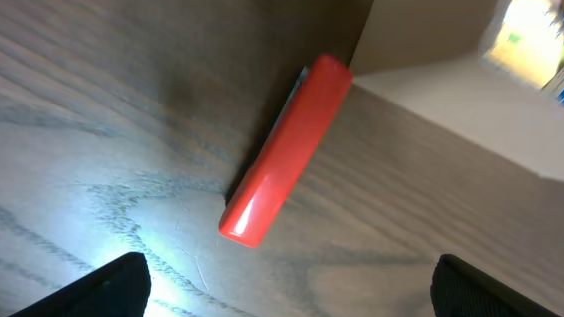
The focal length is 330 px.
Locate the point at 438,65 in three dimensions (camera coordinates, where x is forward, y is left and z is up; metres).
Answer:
(0.124, -0.061, 0.036)

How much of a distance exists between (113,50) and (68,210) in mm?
83

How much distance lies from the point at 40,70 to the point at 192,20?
0.246 ft

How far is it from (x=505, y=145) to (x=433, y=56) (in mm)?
122

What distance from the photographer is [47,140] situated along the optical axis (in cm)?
15.8

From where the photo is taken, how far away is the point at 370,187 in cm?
21.1

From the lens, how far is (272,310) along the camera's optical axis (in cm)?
20.6

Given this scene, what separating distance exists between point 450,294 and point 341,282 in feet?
0.46

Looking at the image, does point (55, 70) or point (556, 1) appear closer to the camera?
point (55, 70)

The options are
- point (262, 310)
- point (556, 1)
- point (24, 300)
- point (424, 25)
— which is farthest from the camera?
point (556, 1)

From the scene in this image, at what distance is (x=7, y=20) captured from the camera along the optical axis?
5.78 inches

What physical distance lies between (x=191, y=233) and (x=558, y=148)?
0.20 m

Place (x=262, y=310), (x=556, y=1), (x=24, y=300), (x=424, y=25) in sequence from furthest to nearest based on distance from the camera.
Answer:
1. (x=556, y=1)
2. (x=262, y=310)
3. (x=24, y=300)
4. (x=424, y=25)

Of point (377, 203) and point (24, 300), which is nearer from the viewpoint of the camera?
point (24, 300)

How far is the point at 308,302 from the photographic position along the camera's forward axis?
0.21 metres

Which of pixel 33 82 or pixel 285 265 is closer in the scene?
pixel 33 82

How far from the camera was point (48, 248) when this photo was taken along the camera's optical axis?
165 millimetres

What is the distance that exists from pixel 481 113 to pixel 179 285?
0.616 ft

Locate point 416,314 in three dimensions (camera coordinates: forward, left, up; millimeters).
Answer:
(239, -100, -116)

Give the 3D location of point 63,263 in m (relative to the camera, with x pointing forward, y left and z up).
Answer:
(0.168, 0.113, -0.054)

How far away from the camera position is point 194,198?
0.18 metres

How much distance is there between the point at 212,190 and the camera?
0.602 ft

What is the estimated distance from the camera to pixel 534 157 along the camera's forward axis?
0.20 meters
